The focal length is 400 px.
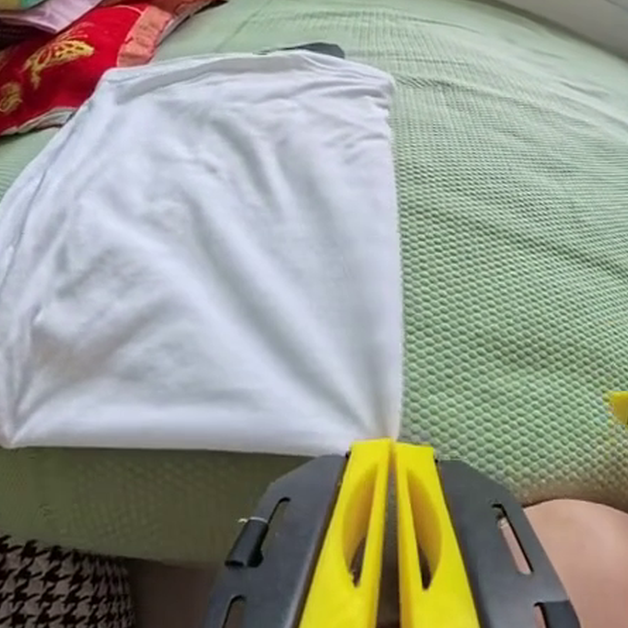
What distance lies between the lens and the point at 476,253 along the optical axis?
12.32 inches

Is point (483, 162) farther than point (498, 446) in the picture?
Yes

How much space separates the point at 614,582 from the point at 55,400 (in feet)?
1.181

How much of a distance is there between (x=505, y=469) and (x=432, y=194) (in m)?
0.237

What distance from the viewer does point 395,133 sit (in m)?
0.390

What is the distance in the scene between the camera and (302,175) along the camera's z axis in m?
0.335

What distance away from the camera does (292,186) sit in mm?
330

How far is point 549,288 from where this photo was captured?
300 mm

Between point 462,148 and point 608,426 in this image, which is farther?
point 462,148

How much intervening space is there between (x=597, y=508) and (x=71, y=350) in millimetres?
361

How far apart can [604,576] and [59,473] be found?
0.333 meters

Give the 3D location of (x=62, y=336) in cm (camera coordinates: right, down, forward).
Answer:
(-17.3, 0.2, 25.4)

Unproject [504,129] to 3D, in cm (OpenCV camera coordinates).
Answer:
(20.9, -23.9, 43.8)

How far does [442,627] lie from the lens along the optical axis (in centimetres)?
5.3

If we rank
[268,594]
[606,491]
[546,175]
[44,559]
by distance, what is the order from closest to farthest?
[268,594], [606,491], [44,559], [546,175]

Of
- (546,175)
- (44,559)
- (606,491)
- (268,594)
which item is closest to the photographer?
(268,594)

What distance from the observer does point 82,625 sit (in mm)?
326

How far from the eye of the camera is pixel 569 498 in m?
0.206

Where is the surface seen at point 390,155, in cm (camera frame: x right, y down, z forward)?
(6.3, -14.9, 36.3)

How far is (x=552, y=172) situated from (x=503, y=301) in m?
0.228

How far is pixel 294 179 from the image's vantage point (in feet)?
1.096

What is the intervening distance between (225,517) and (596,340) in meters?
0.308
